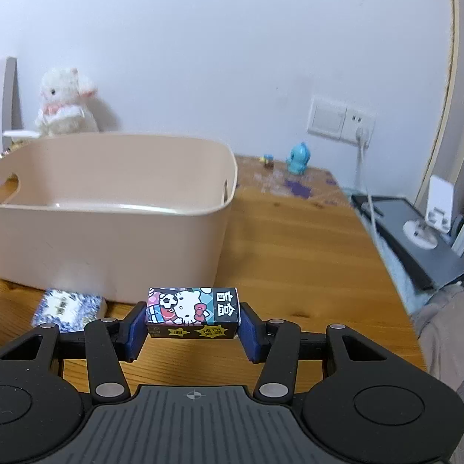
Input: The blue figurine doesn't move. Which direction in the frame, up or down, does the cartoon-cat blind box near [177, 312] have to travel to reach it?
Output: Up
Input: Is the cartoon-cat blind box near [177, 312] a place that the blue figurine reaches by moving closer to the camera or farther from the camera?
Output: Closer
Input: To get to the beige plastic bin near [113, 216], which way along the depth axis does the cartoon-cat blind box near [177, 312] move, closer to the camera or farther from it?
Output: Farther
Input: Someone wants to drag the blue figurine to the beige plastic bin near [113, 216]. Do they drag it right or left in the picture?
Output: Left
Input: if the fingers only open to 1.1 centimetres, is the cartoon-cat blind box near [177, 312] too wide for them?
Output: Yes
Input: To get to the cartoon-cat blind box near [177, 312], must the blue figurine move right or left in the picture?
Output: Left
Input: Picture-wise, is the beige plastic bin near [113, 216] up or down from the cartoon-cat blind box near [177, 312]?
Output: Up
